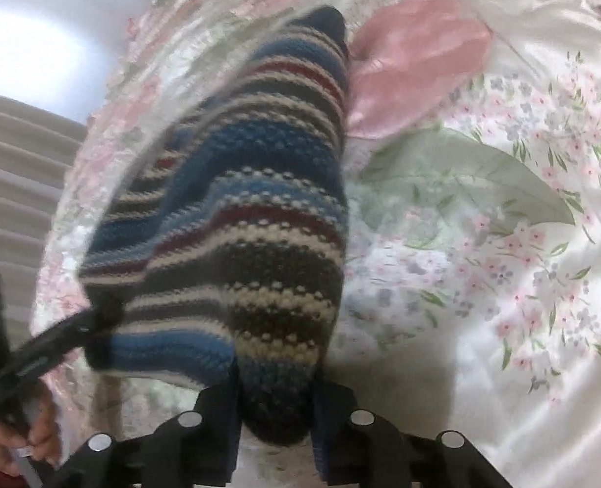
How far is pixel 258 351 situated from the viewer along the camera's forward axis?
0.323ft

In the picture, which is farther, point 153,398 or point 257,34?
point 257,34

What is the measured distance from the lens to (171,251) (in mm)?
169

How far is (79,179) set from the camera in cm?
67.5

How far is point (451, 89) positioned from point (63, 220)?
35.59 inches

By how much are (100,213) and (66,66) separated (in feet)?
5.10

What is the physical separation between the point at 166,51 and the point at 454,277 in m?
0.82

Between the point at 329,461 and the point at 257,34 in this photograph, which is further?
the point at 257,34

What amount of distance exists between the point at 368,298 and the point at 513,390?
81 mm

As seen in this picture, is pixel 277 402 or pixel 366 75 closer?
pixel 277 402

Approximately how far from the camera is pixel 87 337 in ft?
0.57

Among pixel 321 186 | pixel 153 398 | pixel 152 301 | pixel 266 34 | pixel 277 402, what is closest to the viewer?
pixel 277 402

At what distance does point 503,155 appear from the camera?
0.11 meters

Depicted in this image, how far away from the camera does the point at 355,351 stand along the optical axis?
0.451ft

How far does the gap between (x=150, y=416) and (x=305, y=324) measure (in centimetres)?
22.7

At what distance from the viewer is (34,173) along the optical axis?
97.4cm

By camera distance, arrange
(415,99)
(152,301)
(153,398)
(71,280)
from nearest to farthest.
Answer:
(415,99) < (152,301) < (153,398) < (71,280)

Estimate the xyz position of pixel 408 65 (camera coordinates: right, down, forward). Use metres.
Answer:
(0.071, -0.118, 0.162)

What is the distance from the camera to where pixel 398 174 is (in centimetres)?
14.7

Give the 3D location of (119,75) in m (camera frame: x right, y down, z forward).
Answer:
(-0.629, -0.647, 0.825)

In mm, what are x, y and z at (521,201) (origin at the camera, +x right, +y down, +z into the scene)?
(97, -22, 105)

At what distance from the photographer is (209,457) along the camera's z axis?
6.1 centimetres

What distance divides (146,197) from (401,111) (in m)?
0.20
